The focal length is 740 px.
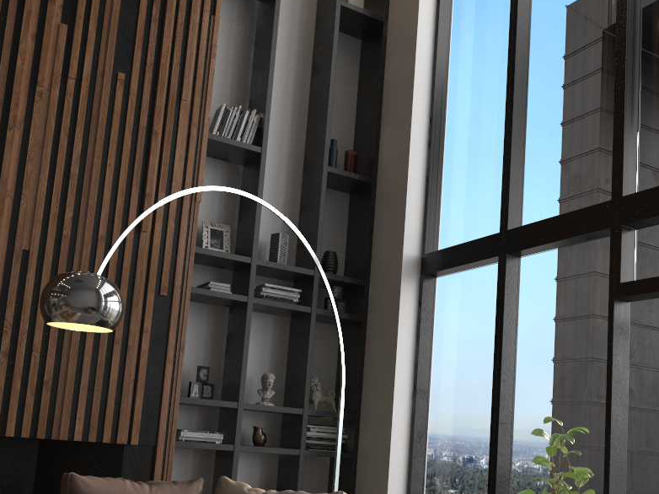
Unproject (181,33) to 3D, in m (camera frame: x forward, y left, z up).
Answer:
(5.10, 0.98, 1.40)

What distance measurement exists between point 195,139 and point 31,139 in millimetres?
1037

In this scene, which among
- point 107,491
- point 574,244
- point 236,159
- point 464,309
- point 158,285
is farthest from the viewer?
point 236,159

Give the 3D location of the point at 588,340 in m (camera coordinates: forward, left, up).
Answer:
(4.08, -1.44, -0.52)

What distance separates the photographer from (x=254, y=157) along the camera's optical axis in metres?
5.53

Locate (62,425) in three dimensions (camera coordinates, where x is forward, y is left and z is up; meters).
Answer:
(4.22, 1.57, -1.04)

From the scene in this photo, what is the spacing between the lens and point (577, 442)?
13.1ft

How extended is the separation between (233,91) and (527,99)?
7.20ft

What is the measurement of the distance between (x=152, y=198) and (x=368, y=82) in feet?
7.54

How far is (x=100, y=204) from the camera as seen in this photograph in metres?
4.62

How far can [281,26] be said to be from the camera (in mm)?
6123

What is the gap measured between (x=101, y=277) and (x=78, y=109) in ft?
7.03

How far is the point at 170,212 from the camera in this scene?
4.83 metres

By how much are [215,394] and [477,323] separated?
1927mm

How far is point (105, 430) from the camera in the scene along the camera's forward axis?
435 centimetres

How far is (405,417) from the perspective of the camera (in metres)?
5.13

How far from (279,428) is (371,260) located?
57.7 inches

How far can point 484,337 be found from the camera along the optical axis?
15.8 ft

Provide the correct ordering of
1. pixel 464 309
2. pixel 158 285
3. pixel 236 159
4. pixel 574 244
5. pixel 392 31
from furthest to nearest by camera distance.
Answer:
pixel 392 31 > pixel 236 159 > pixel 464 309 > pixel 158 285 > pixel 574 244

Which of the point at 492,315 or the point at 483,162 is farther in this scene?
the point at 483,162

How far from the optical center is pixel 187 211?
488 cm

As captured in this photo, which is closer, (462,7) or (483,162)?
(483,162)
